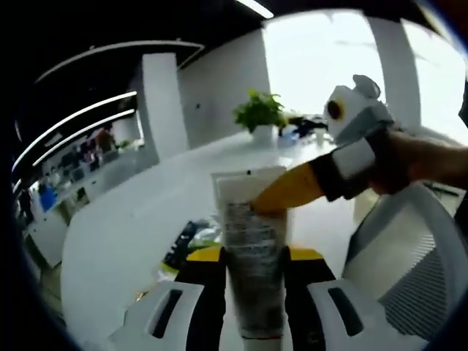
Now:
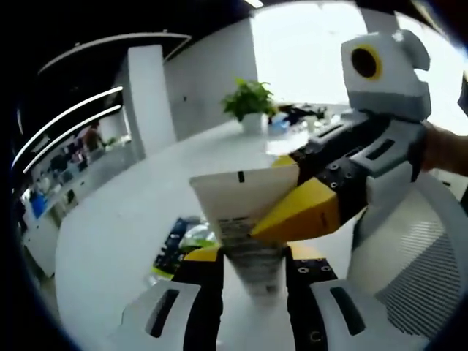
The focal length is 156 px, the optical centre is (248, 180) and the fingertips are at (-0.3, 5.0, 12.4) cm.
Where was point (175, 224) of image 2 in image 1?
[186, 226]
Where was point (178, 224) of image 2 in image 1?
[189, 226]
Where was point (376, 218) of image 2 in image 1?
[373, 229]
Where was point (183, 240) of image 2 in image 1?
[192, 241]
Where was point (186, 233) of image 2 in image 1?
[195, 235]
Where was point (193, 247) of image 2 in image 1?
[200, 247]
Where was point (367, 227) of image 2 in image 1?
[364, 238]
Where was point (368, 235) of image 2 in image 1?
[365, 246]
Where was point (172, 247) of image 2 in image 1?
[182, 247]
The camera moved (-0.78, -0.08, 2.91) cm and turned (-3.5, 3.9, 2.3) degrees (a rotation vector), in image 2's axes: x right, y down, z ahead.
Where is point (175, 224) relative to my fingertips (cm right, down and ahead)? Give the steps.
Same point in image 1: (186, 226)
Lens distortion: too large to triangulate
Depth by eye ≈ 30.9 cm
Right of the camera ≈ -16.2 cm
Down from the camera ≈ 9.9 cm
Offset = (right, down, depth) - fingertips = (-16.2, 9.9, 30.9) - (-0.3, 5.0, 12.4) = (-15.9, 4.9, 18.5) cm
Between the fingers? no
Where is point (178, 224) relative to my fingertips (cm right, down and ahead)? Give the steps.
Same point in image 1: (189, 226)
Lens distortion: small
Without the rotation = (189, 226) rotated by (3.5, -3.9, -2.3) degrees = (179, 219)
Parallax in y = 219 - 224 = -5 px, too small to triangulate
Depth by eye ≈ 31.1 cm
Right of the camera ≈ -15.5 cm
Down from the camera ≈ 9.7 cm
Offset = (right, down, depth) - fingertips = (-15.5, 9.7, 31.1) - (-0.3, 5.0, 12.4) = (-15.2, 4.7, 18.7) cm
Between the fingers? no
